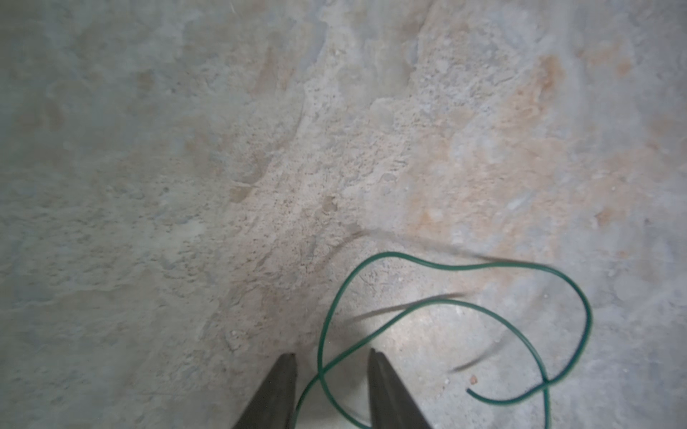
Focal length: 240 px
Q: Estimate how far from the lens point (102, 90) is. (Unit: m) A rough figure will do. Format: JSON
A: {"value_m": 0.09}
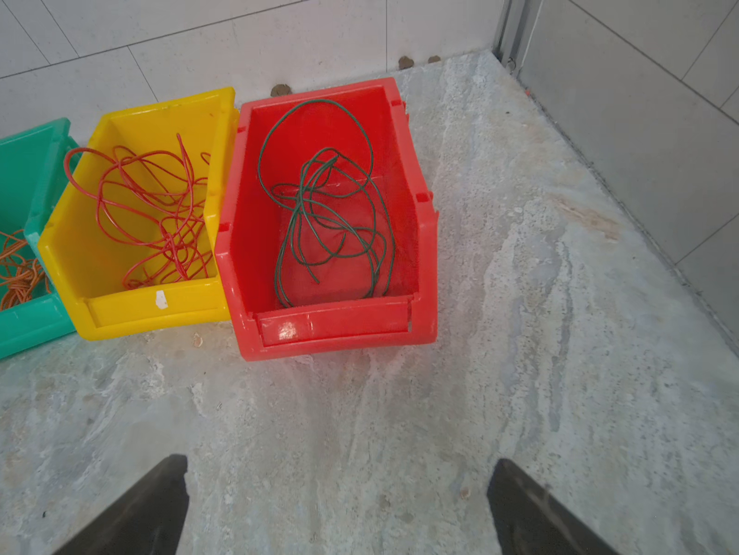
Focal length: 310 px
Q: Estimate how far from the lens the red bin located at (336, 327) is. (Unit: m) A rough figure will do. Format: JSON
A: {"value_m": 0.19}
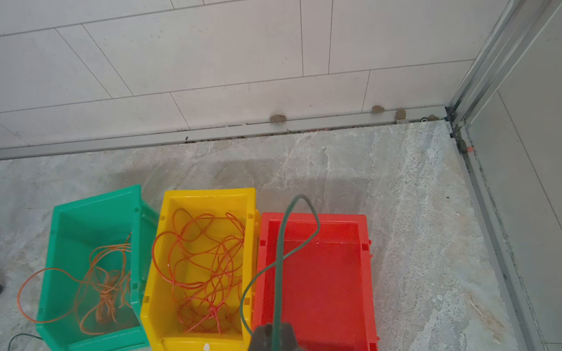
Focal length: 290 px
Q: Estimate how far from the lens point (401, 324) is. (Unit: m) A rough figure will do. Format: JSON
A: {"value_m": 0.35}
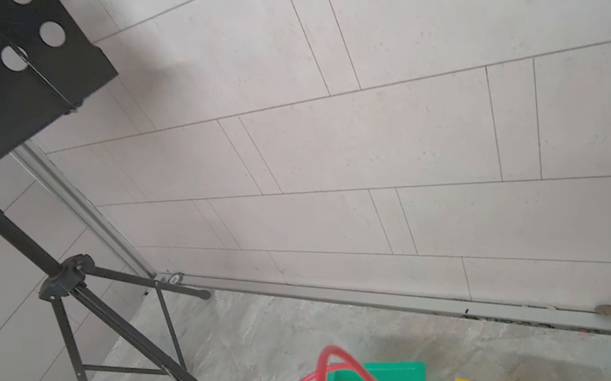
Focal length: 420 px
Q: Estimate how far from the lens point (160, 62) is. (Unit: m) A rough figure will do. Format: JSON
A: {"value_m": 0.55}
